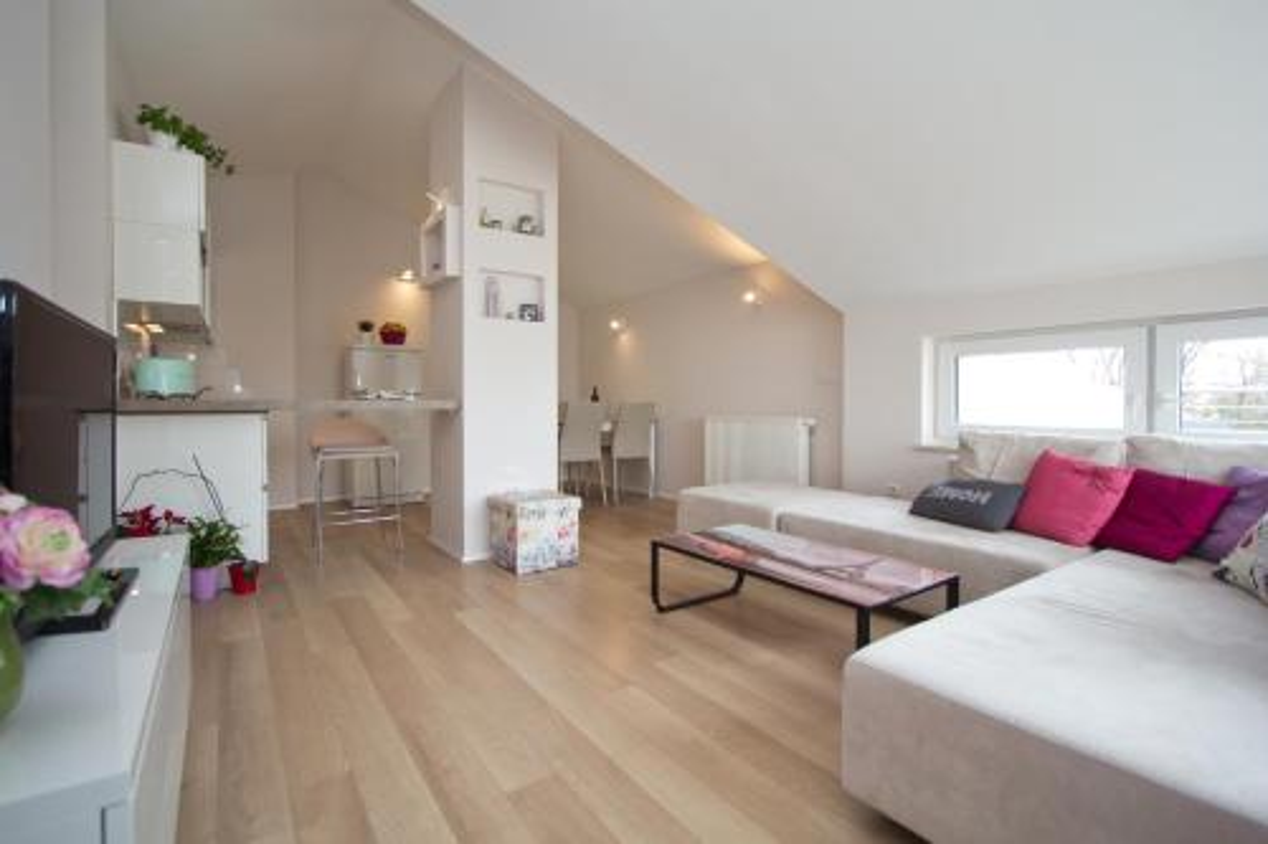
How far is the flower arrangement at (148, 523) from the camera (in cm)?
257.6
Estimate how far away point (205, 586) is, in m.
2.807
